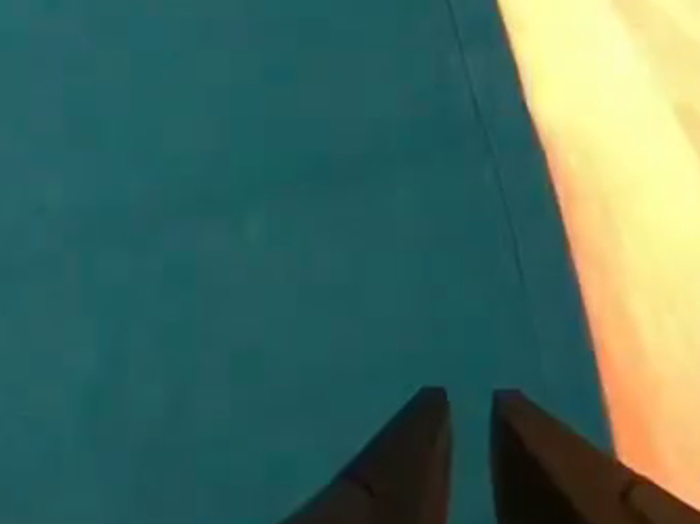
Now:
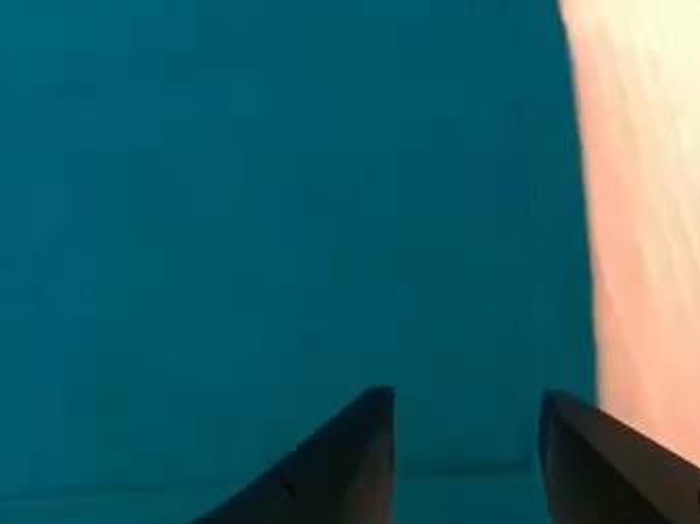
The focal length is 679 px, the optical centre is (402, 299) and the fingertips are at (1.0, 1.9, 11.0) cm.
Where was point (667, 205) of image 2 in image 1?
[653, 276]
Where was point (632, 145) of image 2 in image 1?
[613, 225]
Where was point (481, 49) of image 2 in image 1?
[463, 150]
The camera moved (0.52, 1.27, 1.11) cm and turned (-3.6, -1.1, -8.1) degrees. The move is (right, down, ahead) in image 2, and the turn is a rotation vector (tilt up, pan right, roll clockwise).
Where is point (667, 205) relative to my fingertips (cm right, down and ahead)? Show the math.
Match in image 1: (653, 276)
Lens distortion: small
With the camera's turn undone = (653, 276) rotated by (3.6, 1.1, 8.1) degrees = (672, 270)
Shift in y = 270 - 205 = 65 px
Pixels from centre = 270 - 299 = -29 px
Depth = (focal length × move down - pixels from centre × move ahead) / shift = (679 × 1.27 - (-29) × 1.11) / 65 = (862.33 - (-32.19)) / 65 = 894.52 / 65 = 13.8 cm
Right of the camera = (x - centre x) × depth / focal length = (667 - 402) × 13.8 / 679 = 5.4 cm
Down from the camera = (y - centre y) × depth / focal length = (205 - 299) × 13.8 / 679 = -1.9 cm
From the fingertips = (right, down, depth) - fingertips = (5.4, -1.9, 13.8) - (1.0, 1.9, 11.0) = (4.4, -3.8, 2.8) cm
Would the fingertips close on that exact spot? no
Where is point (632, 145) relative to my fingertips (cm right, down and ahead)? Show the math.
Match in image 1: (613, 225)
Lens distortion: small
With the camera's turn undone = (613, 225) rotated by (3.6, 1.1, 8.1) degrees = (640, 213)
Shift in y = 213 - 145 = 68 px
Pixels from centre = 213 - 299 = -86 px
Depth = (focal length × move down - pixels from centre × move ahead) / shift = (679 × 1.27 - (-86) × 1.11) / 68 = (862.33 - (-95.46)) / 68 = 957.79 / 68 = 14.1 cm
Right of the camera = (x - centre x) × depth / focal length = (632 - 402) × 14.1 / 679 = 4.8 cm
Down from the camera = (y - centre y) × depth / focal length = (145 - 299) × 14.1 / 679 = -3.2 cm
From the fingertips = (right, down, depth) - fingertips = (4.8, -3.2, 14.1) - (1.0, 1.9, 11.0) = (3.8, -5.1, 3.1) cm
Would the fingertips close on that exact spot? no
